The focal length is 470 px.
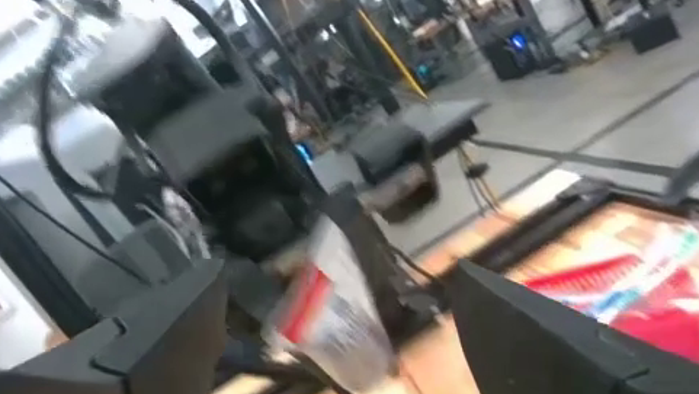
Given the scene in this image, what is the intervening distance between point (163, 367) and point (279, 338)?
0.053 m

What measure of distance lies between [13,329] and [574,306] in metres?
5.829

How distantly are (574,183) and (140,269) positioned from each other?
5.859 ft

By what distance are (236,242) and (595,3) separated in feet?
17.239

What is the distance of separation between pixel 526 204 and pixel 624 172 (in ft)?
6.629

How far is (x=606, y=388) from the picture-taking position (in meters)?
0.064

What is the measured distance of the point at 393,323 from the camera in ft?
2.291

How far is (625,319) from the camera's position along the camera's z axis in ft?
1.504

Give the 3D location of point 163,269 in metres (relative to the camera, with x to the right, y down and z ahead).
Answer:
(-0.832, 0.324, 2.022)

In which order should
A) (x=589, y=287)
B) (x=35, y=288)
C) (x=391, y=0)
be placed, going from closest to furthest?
(x=589, y=287)
(x=35, y=288)
(x=391, y=0)

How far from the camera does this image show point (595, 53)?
174.73 inches

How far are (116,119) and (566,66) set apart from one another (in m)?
5.127

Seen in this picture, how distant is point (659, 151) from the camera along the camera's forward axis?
251.8cm

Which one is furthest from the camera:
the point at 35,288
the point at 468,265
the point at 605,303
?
the point at 35,288

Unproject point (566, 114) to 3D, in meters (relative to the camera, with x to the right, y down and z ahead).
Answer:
(1.596, -0.617, 3.667)

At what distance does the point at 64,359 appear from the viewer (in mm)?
57

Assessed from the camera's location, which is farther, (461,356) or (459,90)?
(459,90)

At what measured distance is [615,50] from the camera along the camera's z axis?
14.399 ft

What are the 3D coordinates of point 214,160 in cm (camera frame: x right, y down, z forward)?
(-5.9, -1.6, 19.9)

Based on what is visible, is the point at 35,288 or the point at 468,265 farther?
the point at 35,288

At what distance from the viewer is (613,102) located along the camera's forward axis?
337.9cm

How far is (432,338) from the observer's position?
66.4 centimetres

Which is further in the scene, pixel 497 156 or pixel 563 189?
pixel 497 156
